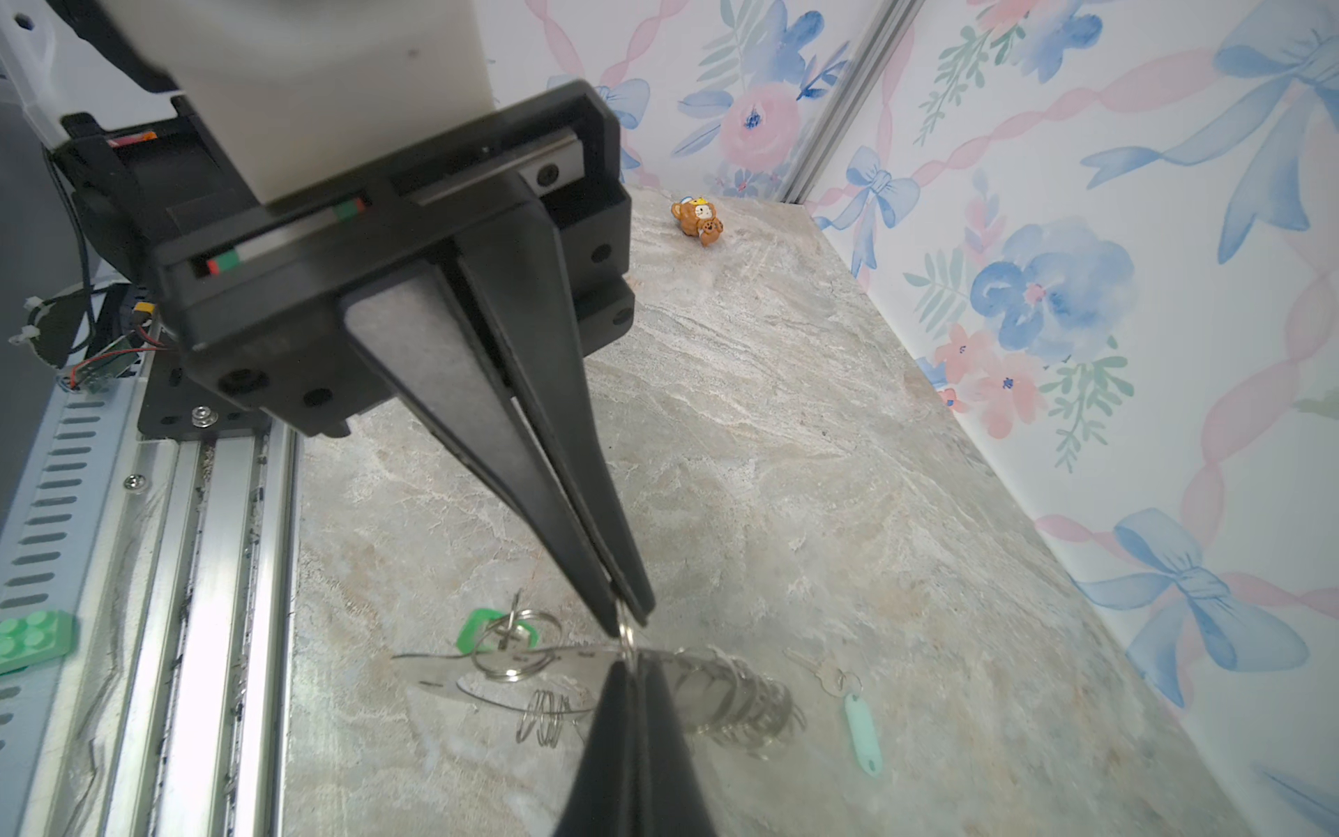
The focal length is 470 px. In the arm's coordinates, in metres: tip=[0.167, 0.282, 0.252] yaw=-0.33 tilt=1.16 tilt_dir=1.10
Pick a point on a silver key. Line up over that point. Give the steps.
Silver key: at (825, 669)
Where the gripper would land: (513, 772)
Error right in the image ≈ 0.229 m
Error up in the image ≈ 0.068 m
Image right, in the arm's axes = (cos(yaw), sin(yaw)) = (cos(-0.33), sin(-0.33)) = (0.946, -0.324)
Image up, in the arm's axes = (-sin(yaw), cos(yaw)) = (0.324, 0.946)
Move = error right × image right + error up × image up = 0.229 × (0.946, -0.324) + 0.068 × (0.324, 0.946) = (0.239, -0.010) m
New position = tip + move = (0.167, 0.282) + (0.239, -0.010) = (0.406, 0.272) m
Distance to move = √(0.239² + (-0.010)²) = 0.239 m
Lined up before moving (within 0.02 m)? 0.239 ≥ 0.02, so no
